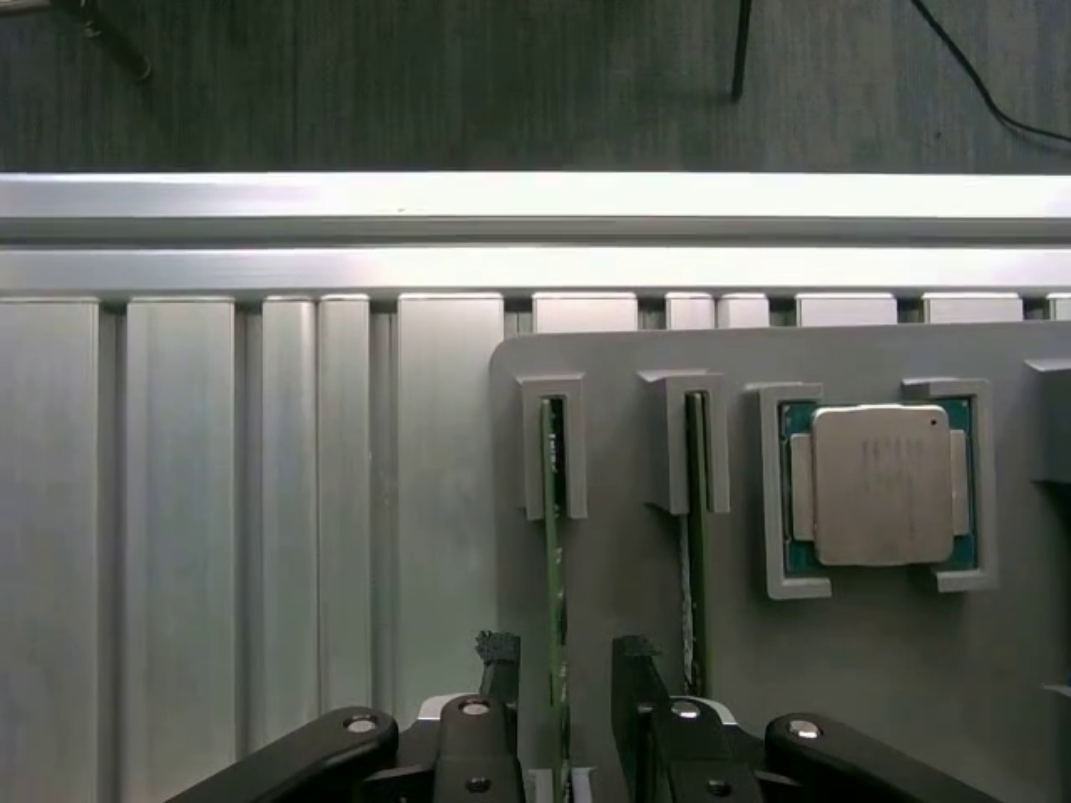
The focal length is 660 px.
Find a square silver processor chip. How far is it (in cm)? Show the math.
Location: (882, 455)
Endpoints: (880, 405), (884, 565)
Apparent size = √((884 − 880)² + (565 − 405)²) = 160 px
True size ≈ 4.3 cm
Depth = focal length × true size / apparent size = 660 × 4.3 / 160 = 17.7 cm
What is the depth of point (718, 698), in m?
0.185
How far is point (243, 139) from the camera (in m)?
1.032
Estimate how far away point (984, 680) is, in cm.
18.9
